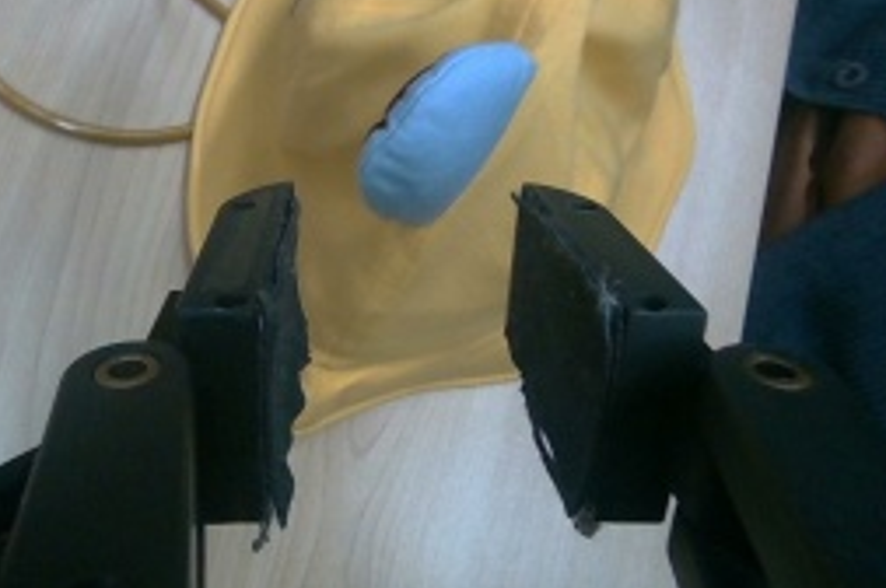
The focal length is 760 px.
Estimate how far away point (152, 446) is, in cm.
6.2
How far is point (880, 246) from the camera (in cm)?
30.0
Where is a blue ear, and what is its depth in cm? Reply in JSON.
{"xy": [446, 127], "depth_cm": 14.3}
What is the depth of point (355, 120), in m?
0.189
